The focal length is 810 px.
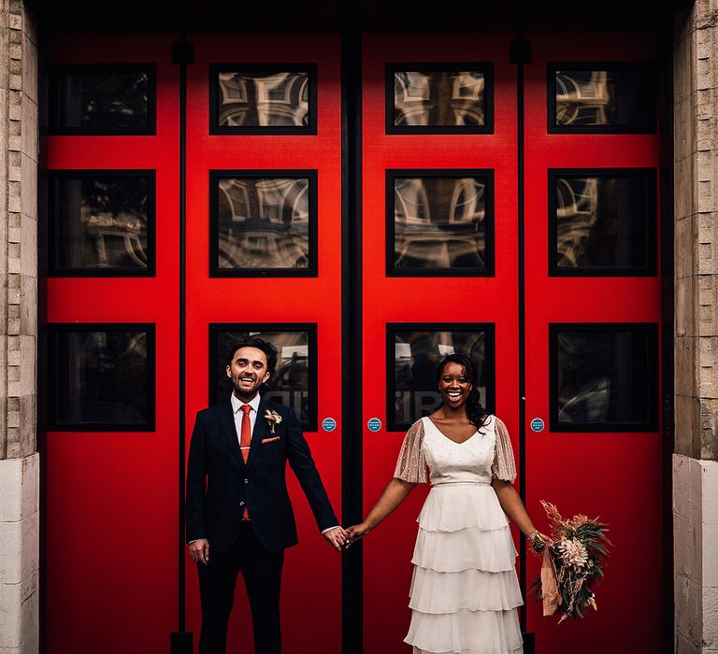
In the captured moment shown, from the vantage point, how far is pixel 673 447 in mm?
4789

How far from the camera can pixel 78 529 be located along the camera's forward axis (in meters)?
4.95

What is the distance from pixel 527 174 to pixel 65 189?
9.35ft

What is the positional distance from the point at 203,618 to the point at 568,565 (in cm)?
188

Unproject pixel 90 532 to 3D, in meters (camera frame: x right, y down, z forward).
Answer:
(-1.63, 1.25, 4.95)

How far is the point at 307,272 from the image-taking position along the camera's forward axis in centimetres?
498

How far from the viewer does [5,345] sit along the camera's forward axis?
4516mm

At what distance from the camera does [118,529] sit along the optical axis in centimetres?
494

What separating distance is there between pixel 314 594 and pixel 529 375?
1.86m

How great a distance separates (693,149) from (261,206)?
99.9 inches

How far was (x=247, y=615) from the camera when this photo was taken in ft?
16.2

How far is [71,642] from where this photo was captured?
4.93 metres

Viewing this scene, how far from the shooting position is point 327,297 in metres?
4.98

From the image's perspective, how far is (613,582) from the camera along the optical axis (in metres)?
4.93

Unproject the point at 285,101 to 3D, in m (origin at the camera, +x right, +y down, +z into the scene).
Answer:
(-0.45, -1.40, 5.04)

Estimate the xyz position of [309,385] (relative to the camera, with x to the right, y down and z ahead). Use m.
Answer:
(-0.30, 0.36, 4.95)

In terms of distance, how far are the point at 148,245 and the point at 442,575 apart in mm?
2609

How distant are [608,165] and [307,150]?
1.85 m
